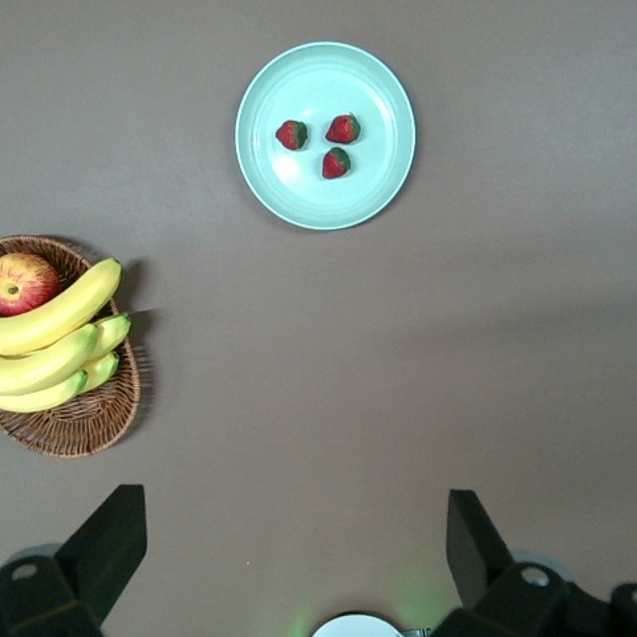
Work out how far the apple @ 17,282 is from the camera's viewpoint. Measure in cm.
55.7cm.

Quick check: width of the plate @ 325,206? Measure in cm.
20.1cm.

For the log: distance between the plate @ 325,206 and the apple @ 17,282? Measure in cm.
35.0cm.

